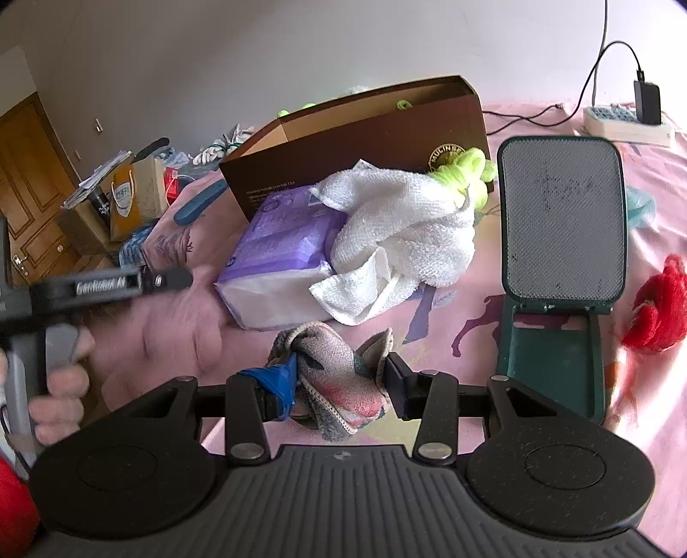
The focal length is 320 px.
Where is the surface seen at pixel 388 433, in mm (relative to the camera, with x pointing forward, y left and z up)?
(171, -26, -91)

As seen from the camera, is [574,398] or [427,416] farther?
[574,398]

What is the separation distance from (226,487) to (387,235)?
189mm

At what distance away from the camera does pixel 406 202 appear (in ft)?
0.69

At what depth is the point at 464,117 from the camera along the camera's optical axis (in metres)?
0.27

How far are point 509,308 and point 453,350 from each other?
49mm

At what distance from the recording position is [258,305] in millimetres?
253

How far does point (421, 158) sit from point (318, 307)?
0.18 metres

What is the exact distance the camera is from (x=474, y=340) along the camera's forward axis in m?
0.20

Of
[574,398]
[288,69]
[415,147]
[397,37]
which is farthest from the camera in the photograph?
[288,69]

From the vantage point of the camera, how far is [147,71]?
870mm

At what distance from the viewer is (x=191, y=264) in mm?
513

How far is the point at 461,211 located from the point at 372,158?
0.13 metres

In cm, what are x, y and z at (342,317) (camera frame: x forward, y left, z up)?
(23.0, 0.1, -2.9)

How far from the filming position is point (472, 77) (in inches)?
22.21

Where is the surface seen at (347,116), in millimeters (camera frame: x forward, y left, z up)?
(487, -5, 270)

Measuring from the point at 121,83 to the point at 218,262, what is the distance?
50.95 inches

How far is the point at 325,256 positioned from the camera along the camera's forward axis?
237mm

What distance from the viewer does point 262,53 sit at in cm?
70.5

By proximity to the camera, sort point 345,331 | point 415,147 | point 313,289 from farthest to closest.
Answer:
point 415,147, point 345,331, point 313,289

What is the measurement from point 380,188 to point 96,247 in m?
1.30

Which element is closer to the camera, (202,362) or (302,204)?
(202,362)

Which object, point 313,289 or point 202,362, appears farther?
point 202,362
